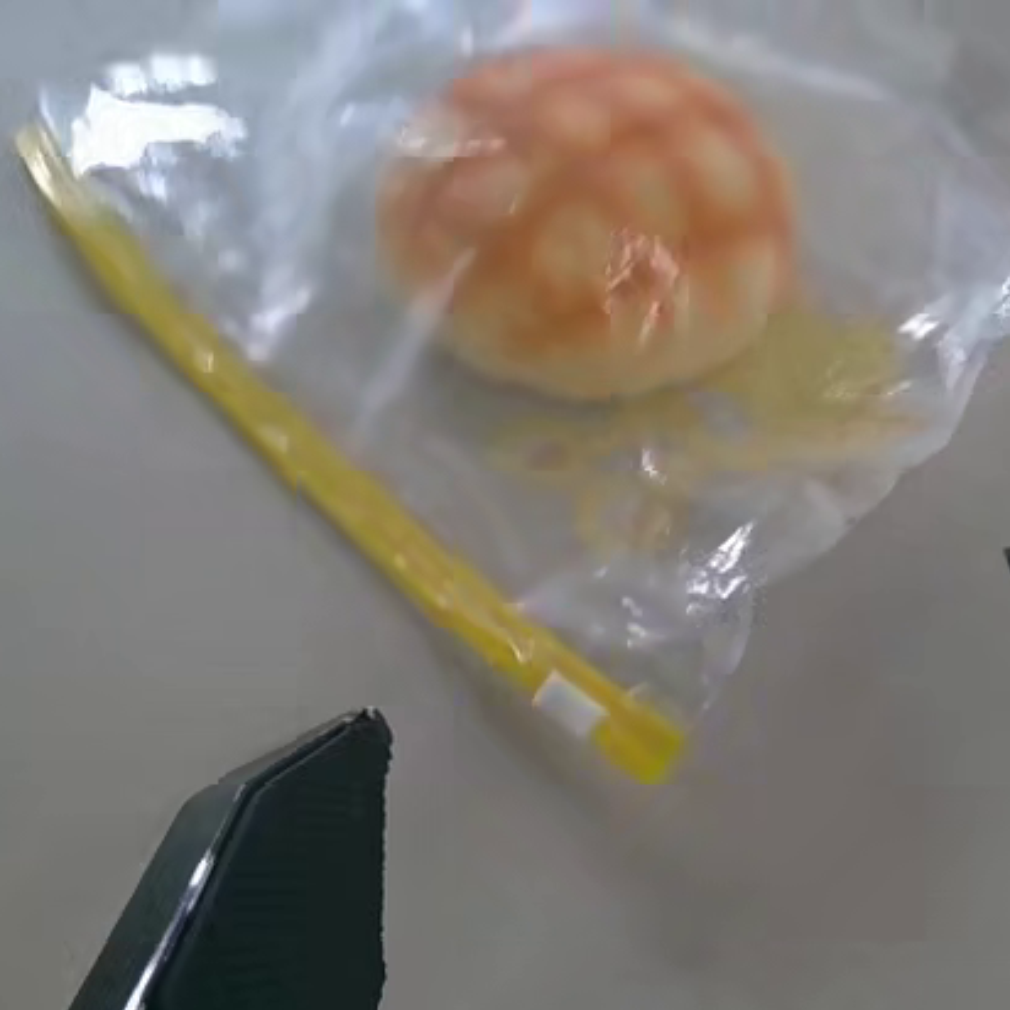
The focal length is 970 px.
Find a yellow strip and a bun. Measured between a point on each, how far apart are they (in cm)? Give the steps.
Yellow strip: at (356, 506), depth: about 17.4 cm
Bun: at (589, 214), depth: about 17.6 cm
Gap across the image: about 6.8 cm
Depth gap = 17.6 - 17.4 = 0.2 cm
Distance = sqrt(gap across the image^2 + depth gap^2) = sqrt(6.8^2 + 0.2^2) = 6.8 cm
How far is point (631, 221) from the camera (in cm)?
17.6
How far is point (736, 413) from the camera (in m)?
0.180
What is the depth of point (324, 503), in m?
0.176
